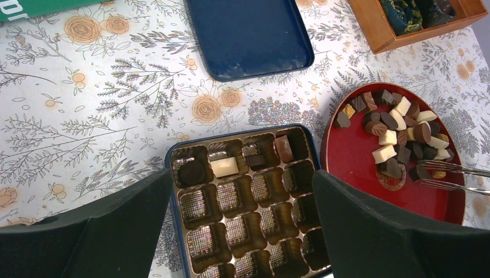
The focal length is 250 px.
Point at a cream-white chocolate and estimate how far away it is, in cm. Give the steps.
Pixel: (383, 153)
Opposite edges: (374, 158), (393, 149)
Apparent size = √((393 − 374)² + (158 − 149)²) = 21 px
Physical size ≈ 3.6 cm
Depth = focal length × physical size ÷ apparent size = 250 × 3.6 ÷ 21 = 42.9 cm
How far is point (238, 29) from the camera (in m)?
0.384
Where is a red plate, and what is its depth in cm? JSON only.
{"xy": [349, 145], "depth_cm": 40.4}
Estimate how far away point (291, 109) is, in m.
0.385
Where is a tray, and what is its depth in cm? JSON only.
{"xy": [251, 236], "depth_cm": 30.6}
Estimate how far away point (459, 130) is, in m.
0.517
